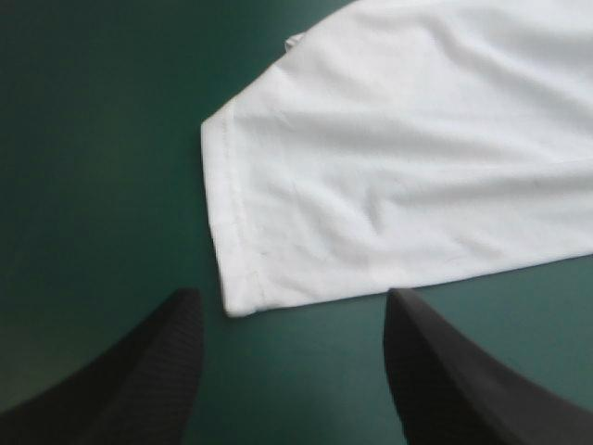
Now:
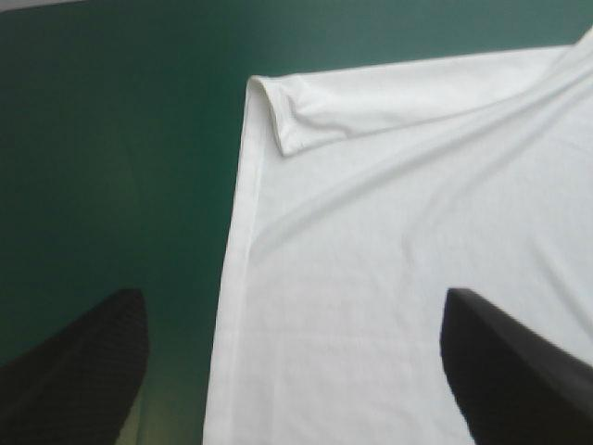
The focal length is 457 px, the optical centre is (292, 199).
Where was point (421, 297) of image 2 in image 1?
[443, 163]
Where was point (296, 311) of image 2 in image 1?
[270, 150]
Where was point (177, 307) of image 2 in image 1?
[108, 115]
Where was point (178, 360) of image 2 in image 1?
[91, 176]
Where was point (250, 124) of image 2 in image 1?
out of view
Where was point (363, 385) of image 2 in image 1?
[347, 254]
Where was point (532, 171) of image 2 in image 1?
out of view
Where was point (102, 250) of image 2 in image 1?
[26, 33]
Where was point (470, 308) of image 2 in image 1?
on the gripper
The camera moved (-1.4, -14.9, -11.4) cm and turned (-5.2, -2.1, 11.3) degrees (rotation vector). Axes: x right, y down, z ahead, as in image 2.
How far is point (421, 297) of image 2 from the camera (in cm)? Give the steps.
In image 1: (443, 163)
Lens distortion: small
Without the rotation = (443, 163) rotated by (5.2, 2.1, -11.3) degrees = (450, 89)
Parallax in y = 89 - 297 = -208 px
Pixels from centre = 89 - 199 = -110 px
Depth = (focal length * move down - pixels from centre * move ahead) / parallax = (457 * (-14.9) - (-110) * (-11.4)) / (-208) = (-6809.3 - 1254) / (-208) = -8063.3 / (-208) = 38.8 cm
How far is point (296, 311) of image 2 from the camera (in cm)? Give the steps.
In image 1: (270, 150)
Lens distortion: small
Without the rotation = (270, 150) rotated by (5.2, 2.1, -11.3) degrees = (273, 112)
Parallax in y = 112 - 311 = -199 px
Pixels from centre = 112 - 199 = -87 px
Depth = (focal length * move down - pixels from centre * move ahead) / parallax = (457 * (-14.9) - (-87) * (-11.4)) / (-199) = (-6809.3 - 991.8) / (-199) = -7801.1 / (-199) = 39.2 cm
